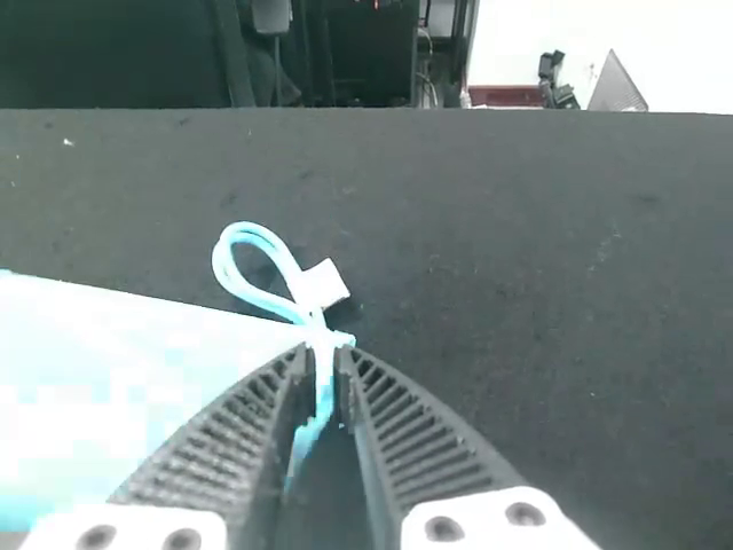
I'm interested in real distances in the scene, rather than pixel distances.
How far is point [18, 258] from point [700, 268]? A rough figure will do. Say it as you would aloud. -> sixteen inches
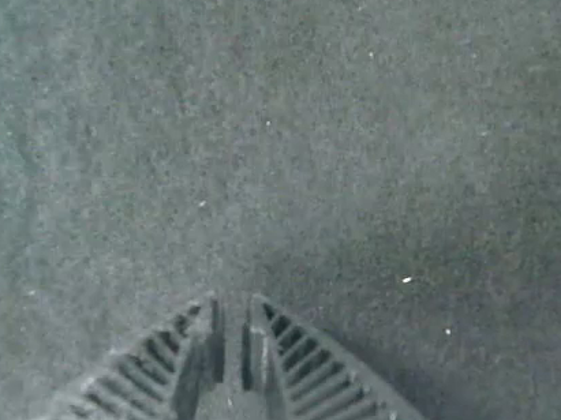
How far is point [369, 416] from point [298, 127]? A rough figure will do. Say it as you would aloud. -> three inches
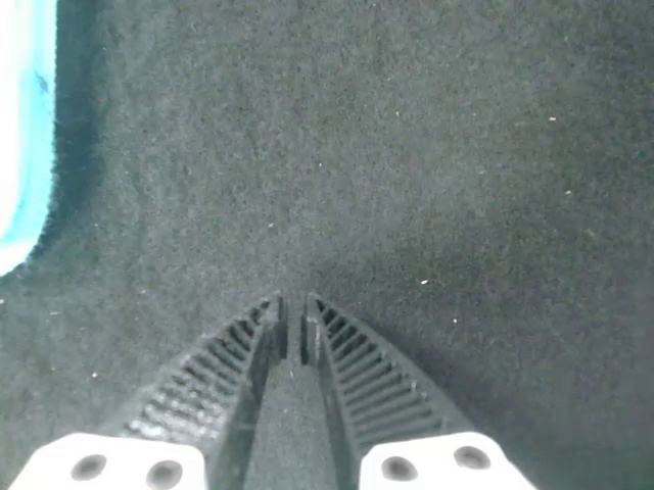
How far is point [376, 131] from point [79, 309]? A rough figure will do. Say it as you would aloud. -> four inches
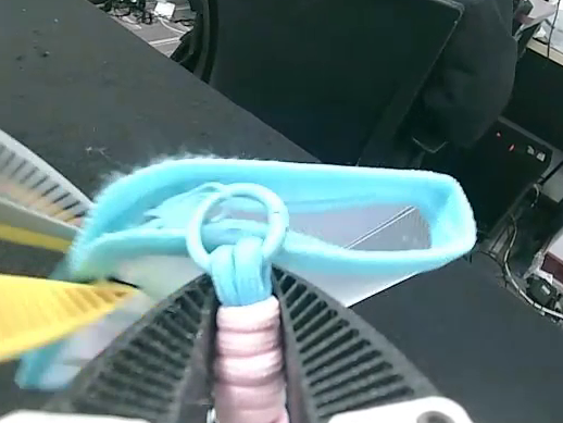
How far is point [523, 270] from point [259, 183]? A rough figure will do. Say it as you would aloud. -> seventy-one inches
